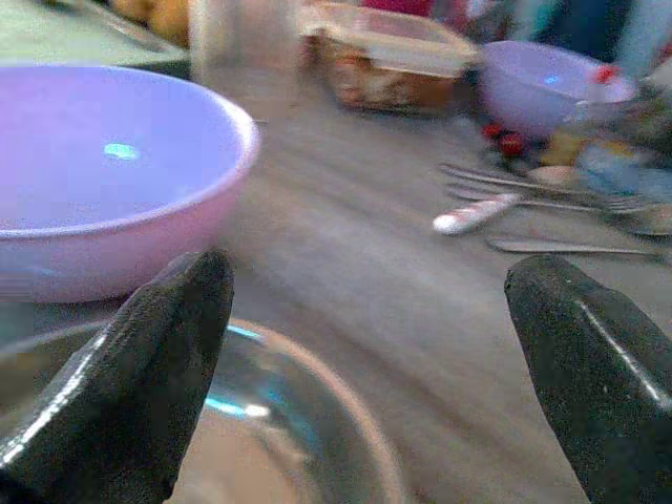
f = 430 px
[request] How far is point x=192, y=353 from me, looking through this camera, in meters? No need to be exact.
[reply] approx. 0.07 meters
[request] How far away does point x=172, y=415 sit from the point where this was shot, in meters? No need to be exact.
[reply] approx. 0.07 meters
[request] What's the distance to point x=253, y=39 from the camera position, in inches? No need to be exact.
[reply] approx. 12 inches
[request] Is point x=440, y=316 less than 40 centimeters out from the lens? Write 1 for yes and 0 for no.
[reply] 1
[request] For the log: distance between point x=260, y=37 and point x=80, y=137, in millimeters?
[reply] approx. 157 millimeters
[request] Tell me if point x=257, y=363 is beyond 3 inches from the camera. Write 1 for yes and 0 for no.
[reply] 1
